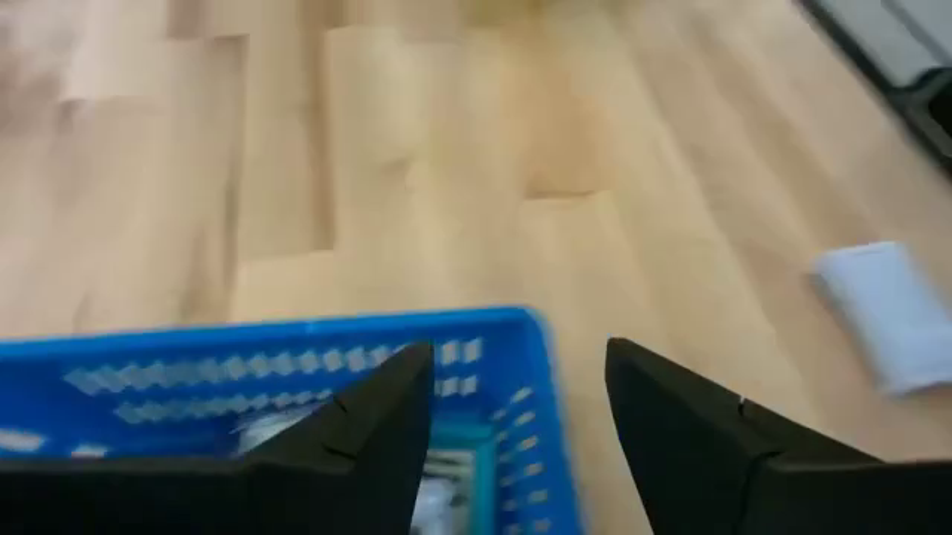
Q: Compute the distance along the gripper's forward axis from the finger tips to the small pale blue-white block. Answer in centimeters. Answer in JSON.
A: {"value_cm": 9.0}
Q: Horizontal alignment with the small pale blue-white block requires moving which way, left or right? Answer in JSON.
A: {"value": "right"}
